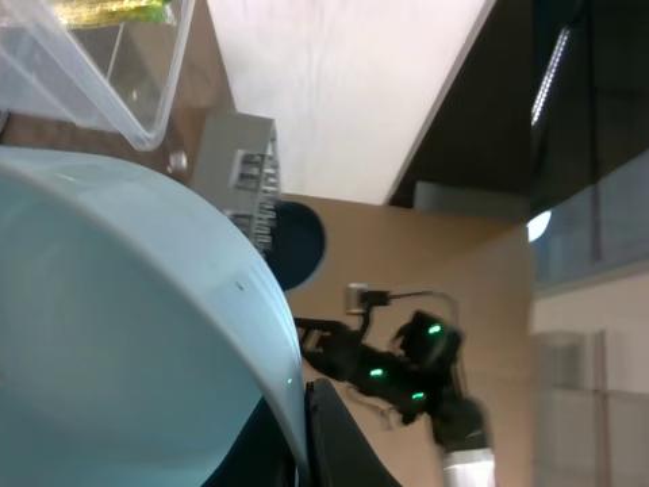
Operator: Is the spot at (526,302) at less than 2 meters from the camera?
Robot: yes
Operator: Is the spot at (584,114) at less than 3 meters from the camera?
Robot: yes
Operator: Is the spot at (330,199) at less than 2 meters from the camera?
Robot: yes
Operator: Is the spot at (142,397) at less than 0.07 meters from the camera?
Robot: no
